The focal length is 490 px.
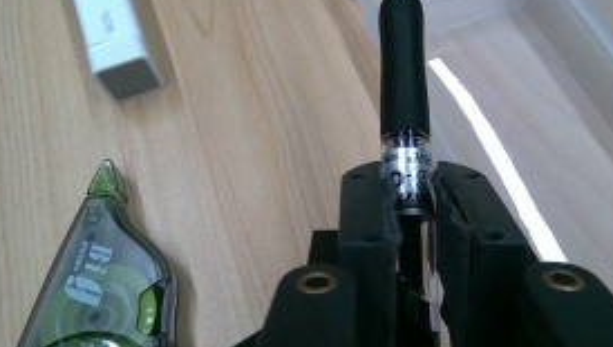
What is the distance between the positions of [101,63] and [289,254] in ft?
0.304

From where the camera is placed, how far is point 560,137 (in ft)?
0.547

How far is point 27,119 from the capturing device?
194mm

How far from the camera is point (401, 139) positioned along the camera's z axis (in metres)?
0.096

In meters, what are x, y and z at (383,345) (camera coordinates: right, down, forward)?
(0.012, 0.027, 0.075)

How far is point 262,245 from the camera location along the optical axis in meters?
0.162

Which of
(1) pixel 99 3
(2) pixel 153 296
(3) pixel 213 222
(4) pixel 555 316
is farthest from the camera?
(1) pixel 99 3

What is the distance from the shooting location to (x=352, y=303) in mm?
64

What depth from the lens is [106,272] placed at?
150 millimetres

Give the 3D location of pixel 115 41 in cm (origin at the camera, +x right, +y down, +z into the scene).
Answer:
(-6.7, -4.7, 18.0)

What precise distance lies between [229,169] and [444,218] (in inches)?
4.09

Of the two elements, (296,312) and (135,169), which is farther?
(135,169)

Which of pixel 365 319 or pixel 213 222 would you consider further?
pixel 213 222

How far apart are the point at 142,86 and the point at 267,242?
0.257 ft

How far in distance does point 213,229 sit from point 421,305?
0.095 m

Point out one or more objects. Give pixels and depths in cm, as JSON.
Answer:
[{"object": "pen", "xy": [403, 68], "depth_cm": 10.3}]

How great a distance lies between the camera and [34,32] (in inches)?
8.39

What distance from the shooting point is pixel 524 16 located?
0.632 feet
